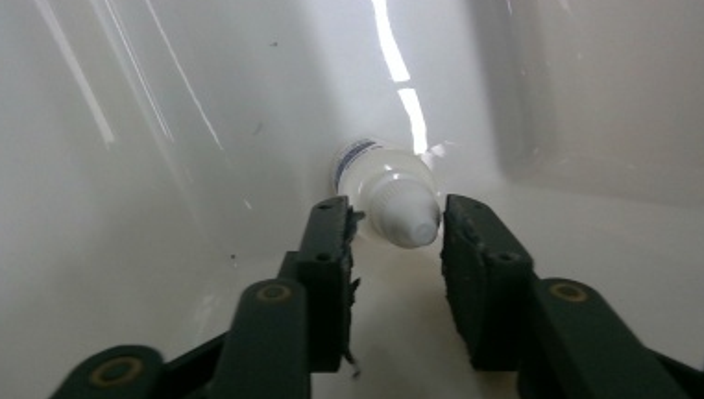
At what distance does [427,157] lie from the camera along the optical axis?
176 mm

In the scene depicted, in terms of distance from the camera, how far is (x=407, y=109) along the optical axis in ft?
0.563

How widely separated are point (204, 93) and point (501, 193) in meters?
0.131

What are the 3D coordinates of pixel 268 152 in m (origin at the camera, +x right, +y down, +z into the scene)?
(-0.035, -0.020, 0.170)

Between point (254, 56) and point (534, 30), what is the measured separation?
0.117 m

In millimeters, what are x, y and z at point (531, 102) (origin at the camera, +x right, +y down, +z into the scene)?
(79, -42, 174)

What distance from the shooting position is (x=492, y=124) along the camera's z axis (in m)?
0.176

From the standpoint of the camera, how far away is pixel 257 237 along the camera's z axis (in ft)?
0.577

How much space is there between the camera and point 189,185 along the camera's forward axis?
16.9cm

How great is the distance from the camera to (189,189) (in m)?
0.169

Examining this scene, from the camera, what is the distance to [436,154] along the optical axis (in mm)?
176

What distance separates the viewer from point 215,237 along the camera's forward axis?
0.571 ft

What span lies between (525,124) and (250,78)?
12.0 cm

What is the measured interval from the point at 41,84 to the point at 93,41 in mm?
25

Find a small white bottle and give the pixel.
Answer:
[385, 185]
